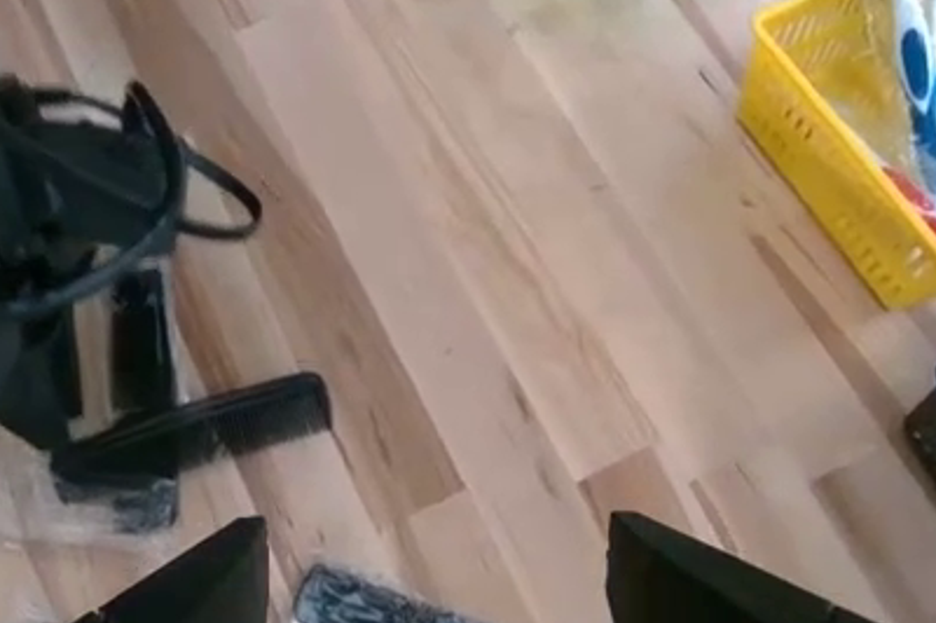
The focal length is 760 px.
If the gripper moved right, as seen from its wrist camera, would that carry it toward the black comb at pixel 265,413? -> no
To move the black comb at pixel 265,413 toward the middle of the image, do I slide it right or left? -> right
